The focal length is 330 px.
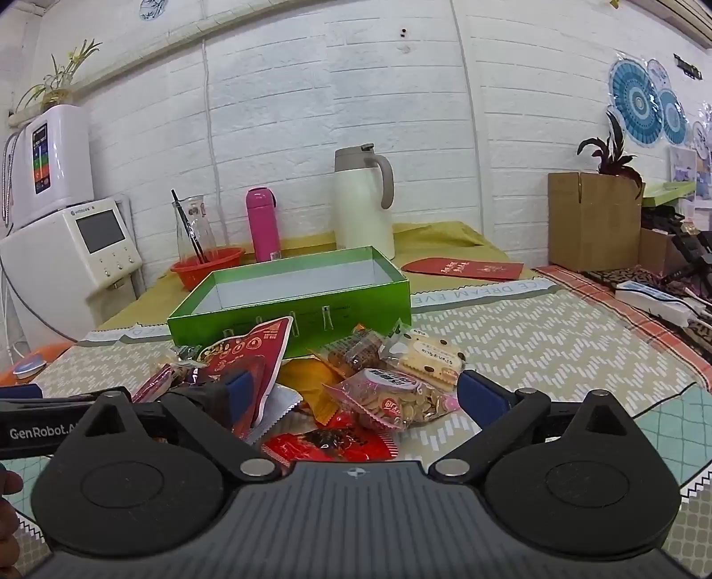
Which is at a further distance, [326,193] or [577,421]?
[326,193]

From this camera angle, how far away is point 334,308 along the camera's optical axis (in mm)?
353

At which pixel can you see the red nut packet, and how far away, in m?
[254, 360], 0.246 m

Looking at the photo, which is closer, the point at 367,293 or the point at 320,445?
the point at 320,445

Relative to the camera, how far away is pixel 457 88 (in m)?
0.708

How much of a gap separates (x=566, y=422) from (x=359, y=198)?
0.650 metres

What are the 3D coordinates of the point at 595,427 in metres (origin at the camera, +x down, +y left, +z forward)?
(0.038, -0.065, 0.068)

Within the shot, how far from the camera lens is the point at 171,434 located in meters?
0.075

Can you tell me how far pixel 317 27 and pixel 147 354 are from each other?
2.692 ft

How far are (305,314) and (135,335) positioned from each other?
35.0 cm

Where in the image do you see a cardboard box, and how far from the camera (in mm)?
(591, 223), 667 mm

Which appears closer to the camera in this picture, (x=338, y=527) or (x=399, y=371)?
(x=338, y=527)

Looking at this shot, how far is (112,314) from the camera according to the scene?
70.5 cm

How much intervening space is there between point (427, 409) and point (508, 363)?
11.6 centimetres

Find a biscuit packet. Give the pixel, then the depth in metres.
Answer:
(432,360), 0.286 metres

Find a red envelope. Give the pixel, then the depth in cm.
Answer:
[462,269], 59.7 cm

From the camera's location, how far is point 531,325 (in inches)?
14.13

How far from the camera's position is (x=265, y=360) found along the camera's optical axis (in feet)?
0.825

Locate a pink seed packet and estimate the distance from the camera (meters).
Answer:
(391, 401), 0.218 meters

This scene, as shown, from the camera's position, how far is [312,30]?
64.6 centimetres

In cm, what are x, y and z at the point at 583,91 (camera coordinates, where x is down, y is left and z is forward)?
(-59.6, -68.0, 69.0)

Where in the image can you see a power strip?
[654, 301]

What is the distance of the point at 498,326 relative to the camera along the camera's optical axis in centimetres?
37.2
